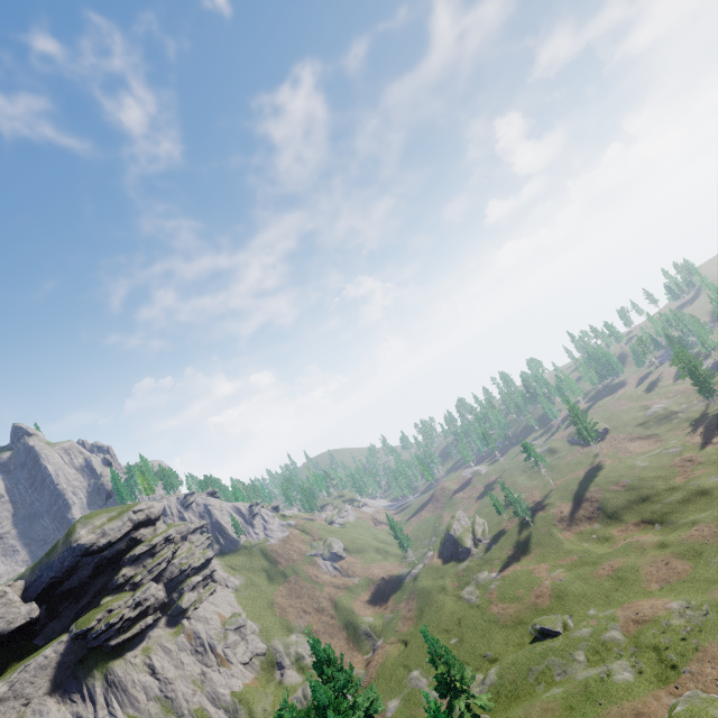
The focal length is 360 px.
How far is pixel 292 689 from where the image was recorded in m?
61.1

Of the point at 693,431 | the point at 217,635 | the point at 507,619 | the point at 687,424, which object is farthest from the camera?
the point at 687,424

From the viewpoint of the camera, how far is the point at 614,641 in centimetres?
3684

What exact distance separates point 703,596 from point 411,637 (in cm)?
4305

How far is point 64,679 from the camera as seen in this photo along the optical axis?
2148 inches

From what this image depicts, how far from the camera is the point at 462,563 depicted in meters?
73.1

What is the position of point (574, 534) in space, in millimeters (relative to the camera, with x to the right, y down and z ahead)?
(39666, 32248, 65938)

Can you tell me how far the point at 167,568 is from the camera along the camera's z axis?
7100 cm

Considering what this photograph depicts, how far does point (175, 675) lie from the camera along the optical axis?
5944 cm

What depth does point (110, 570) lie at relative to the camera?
2571 inches

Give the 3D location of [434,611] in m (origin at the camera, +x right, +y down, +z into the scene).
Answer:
(13.51, 45.14, 64.06)

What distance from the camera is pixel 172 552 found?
238 ft

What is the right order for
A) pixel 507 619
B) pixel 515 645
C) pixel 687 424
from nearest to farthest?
pixel 515 645 < pixel 507 619 < pixel 687 424

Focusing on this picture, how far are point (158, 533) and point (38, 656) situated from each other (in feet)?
79.4

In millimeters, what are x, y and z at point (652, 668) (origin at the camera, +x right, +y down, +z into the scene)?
(25269, 26622, 30922)

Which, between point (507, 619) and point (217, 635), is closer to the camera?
point (507, 619)

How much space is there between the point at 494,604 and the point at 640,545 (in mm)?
23078

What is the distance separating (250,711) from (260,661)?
9.30 meters

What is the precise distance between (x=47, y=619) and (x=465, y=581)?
74240 mm

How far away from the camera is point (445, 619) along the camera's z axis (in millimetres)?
60344

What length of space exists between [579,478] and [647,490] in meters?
15.7

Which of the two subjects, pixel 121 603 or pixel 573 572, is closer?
pixel 573 572

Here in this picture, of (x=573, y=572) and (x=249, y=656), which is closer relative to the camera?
(x=573, y=572)
